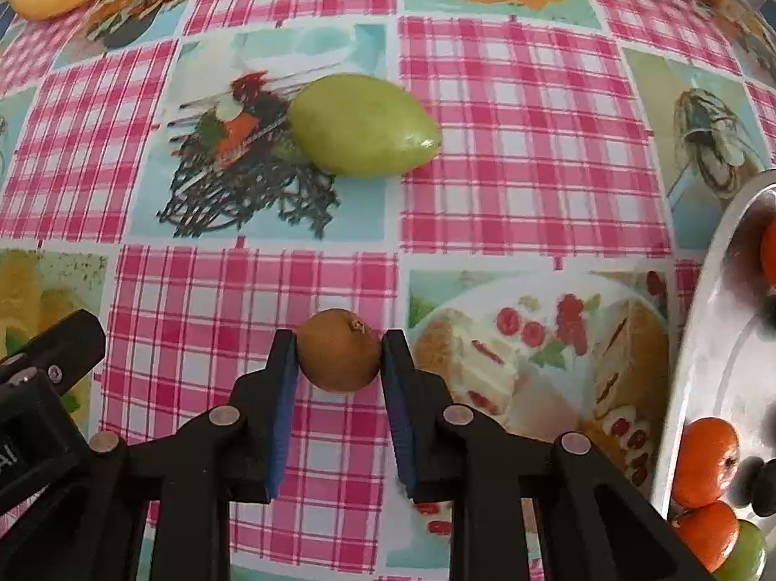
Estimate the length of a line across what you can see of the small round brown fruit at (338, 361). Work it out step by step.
Real span ≈ 2.6 cm
Endpoints: (338, 308), (338, 392)
Apparent span = 392 - 308 = 84 px
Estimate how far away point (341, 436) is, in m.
0.127
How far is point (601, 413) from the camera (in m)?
0.114
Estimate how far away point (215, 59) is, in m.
0.189
